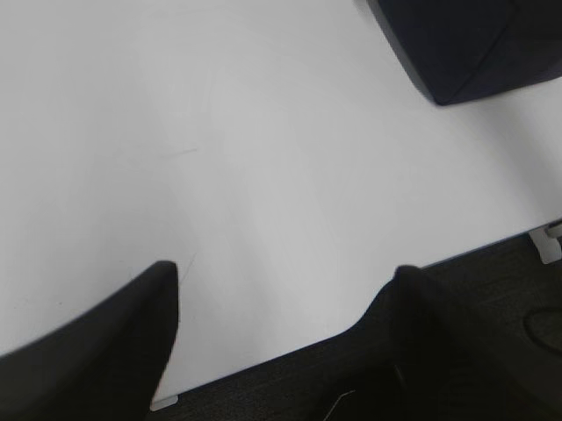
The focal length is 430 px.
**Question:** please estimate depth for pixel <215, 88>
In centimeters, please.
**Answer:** About 42.0 cm from the camera.

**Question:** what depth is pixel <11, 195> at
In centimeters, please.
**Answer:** Estimated at 37.5 cm.

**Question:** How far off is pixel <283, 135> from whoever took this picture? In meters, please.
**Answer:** The camera is 0.398 m from pixel <283, 135>.

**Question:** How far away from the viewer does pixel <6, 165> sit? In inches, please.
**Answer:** Roughly 15.2 in.

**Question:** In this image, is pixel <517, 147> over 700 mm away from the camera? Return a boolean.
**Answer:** False

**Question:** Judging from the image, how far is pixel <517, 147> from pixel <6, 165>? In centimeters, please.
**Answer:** Around 45.5 cm, point to point.

